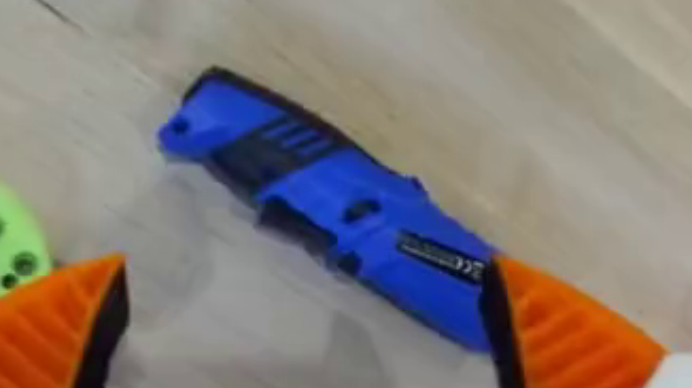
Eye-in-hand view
### From point column 166, row 117, how far is point column 529, row 138 (centimeters)?
about 19.9 cm

### How much distance separates the camera from point column 652, row 234 (centimeters)?
about 45.8 cm

### Can you measure point column 217, row 333 to point column 185, row 43 (centimeters)?
about 13.5 cm

### Quick sanity check: point column 226, row 151 more than 70 cm out from the camera?
no

### Camera-to-point column 185, row 43 range (centimeters)?
about 35.9 cm

